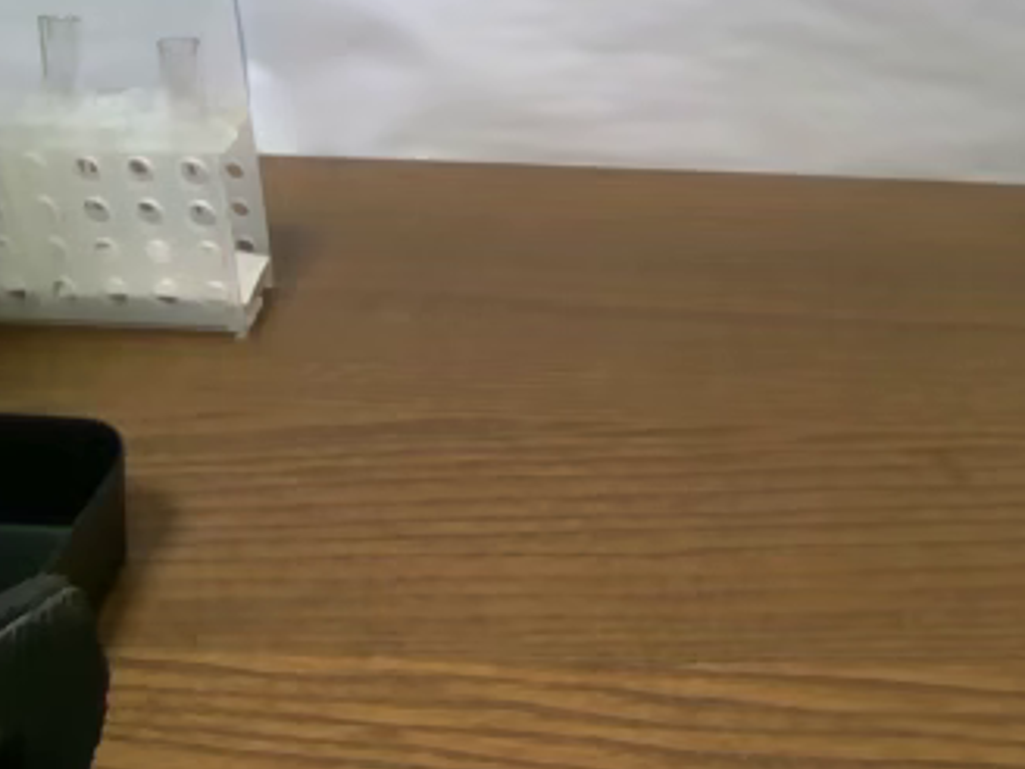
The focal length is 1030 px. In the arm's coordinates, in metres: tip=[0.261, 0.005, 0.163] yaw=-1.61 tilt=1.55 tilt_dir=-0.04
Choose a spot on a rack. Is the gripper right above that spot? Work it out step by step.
Rack: pixel (35, 226)
Where the gripper would land: below the image
Offset right in the image ≈ -0.230 m
Offset up in the image ≈ 0.307 m
Image right, in the arm's axes = (cos(yaw), sin(yaw)) = (cos(-1.61), sin(-1.61)) = (-0.039, -0.999)
Image up, in the arm's axes = (-sin(yaw), cos(yaw)) = (0.999, -0.039)
Move = offset right * image right + offset up * image up = -0.230 * (-0.039, -0.999) + 0.307 * (0.999, -0.039) = (0.316, 0.218) m
Goal = tip + move = (0.261, 0.005) + (0.316, 0.218) = (0.577, 0.223) m
Length of the move = sqrt(0.316^2 + 0.218^2) = 0.384 m
Lined up (within 0.02 m)? 0.384 >= 0.02, so no
